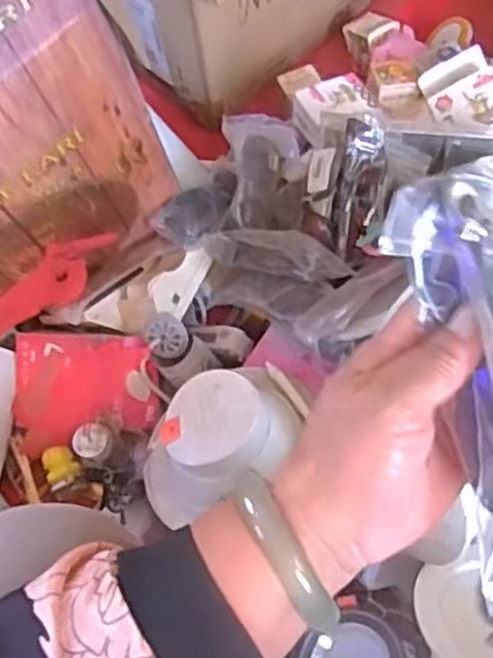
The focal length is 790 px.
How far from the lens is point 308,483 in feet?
1.005

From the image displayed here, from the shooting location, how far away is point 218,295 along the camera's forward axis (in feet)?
2.831

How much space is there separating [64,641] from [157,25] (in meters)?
0.839

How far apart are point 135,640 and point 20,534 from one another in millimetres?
154

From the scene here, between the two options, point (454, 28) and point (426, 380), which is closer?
point (426, 380)

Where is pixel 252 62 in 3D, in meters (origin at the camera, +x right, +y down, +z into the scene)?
(0.010, -0.356, 1.065)

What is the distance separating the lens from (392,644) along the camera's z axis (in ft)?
2.118

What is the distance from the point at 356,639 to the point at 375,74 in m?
0.649

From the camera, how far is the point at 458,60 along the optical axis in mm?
932

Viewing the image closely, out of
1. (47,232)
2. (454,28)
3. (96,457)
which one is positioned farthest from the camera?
(454,28)

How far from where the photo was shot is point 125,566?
0.325 meters

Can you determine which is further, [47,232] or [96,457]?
[96,457]

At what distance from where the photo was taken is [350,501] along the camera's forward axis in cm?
30.5

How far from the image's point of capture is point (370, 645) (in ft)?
2.158

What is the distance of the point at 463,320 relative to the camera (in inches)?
12.30

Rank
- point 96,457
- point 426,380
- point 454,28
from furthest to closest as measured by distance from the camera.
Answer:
point 454,28, point 96,457, point 426,380

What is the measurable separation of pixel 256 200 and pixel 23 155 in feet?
1.006

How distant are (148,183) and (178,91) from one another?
0.885 ft

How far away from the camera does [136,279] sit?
0.871 metres

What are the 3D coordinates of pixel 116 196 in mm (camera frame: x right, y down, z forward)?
(-128, -131, 801)

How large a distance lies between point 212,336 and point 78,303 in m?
0.146

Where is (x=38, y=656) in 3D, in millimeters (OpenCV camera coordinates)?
(-78, 123, 301)
